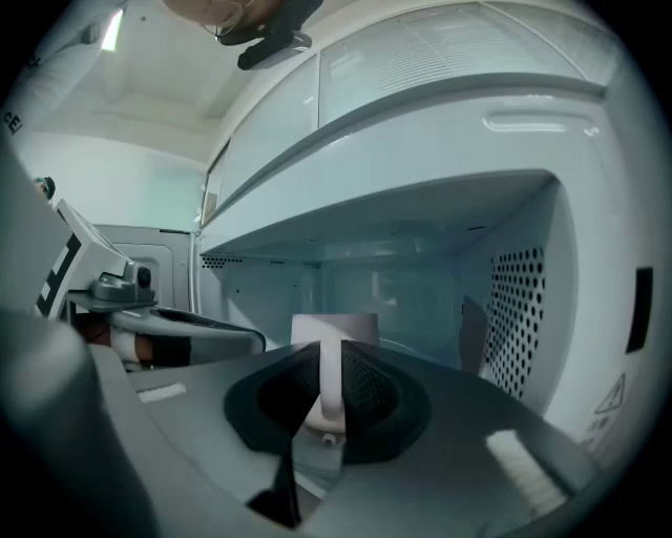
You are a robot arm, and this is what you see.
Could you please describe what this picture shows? The picture shows a wide-angle view over dark gripper jaws and a pale, cup-like object, with a white compartment that has perforated vents behind them and part of a person visible at the top.
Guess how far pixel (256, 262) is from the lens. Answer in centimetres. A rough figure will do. 26 centimetres
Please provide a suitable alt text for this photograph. Fisheye view from a gripper facing a pale object in front of a white, open compartment.
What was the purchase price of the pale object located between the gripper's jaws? The purchase price of that object cannot be determined from the photograph.
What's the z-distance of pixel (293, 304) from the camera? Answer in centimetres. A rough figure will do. 32 centimetres
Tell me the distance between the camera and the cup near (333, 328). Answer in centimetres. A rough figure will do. 11 centimetres
